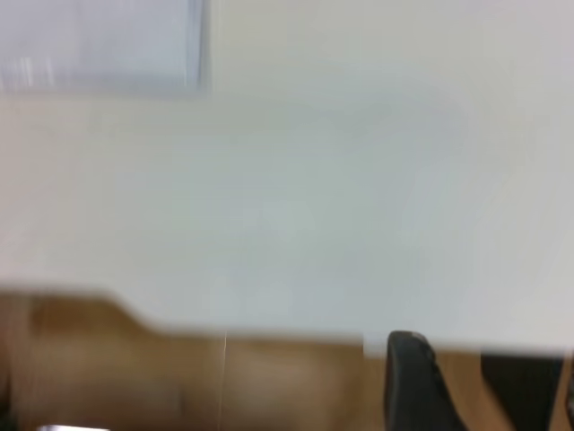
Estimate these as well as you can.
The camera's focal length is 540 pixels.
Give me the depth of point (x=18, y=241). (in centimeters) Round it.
45 centimeters
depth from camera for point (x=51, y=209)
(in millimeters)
452 millimeters
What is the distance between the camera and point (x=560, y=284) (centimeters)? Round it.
42 centimeters
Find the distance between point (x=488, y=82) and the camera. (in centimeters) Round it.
45 centimeters
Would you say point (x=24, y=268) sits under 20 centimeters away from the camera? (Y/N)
N
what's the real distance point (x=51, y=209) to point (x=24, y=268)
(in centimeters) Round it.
5 centimeters
